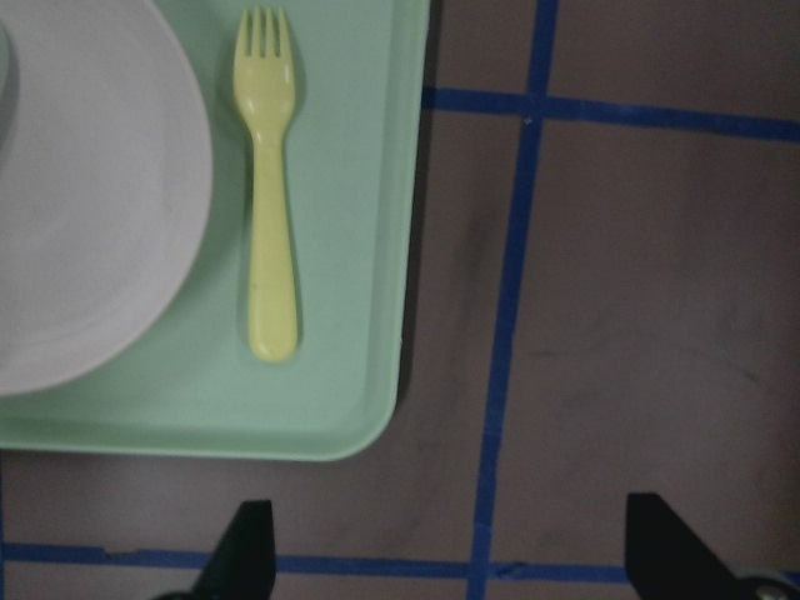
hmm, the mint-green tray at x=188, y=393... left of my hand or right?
left

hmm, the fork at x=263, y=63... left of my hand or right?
left

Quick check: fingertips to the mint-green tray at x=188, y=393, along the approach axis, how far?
about 11.4 centimetres

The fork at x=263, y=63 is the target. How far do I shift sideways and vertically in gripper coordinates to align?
7.2 centimetres left and 14.9 centimetres up

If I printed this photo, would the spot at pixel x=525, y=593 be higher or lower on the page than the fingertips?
lower

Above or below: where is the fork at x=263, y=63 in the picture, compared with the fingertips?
above

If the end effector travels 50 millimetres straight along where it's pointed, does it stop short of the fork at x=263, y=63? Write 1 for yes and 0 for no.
1

